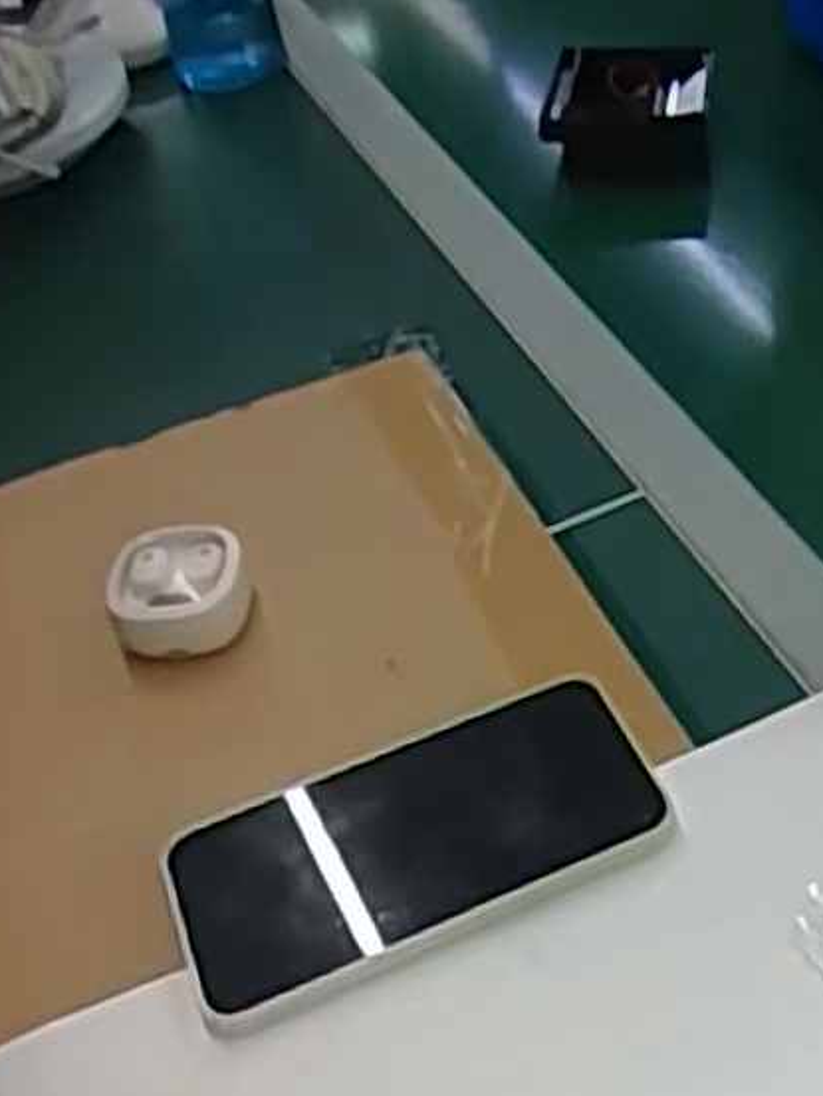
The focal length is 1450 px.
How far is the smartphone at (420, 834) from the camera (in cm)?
47.1
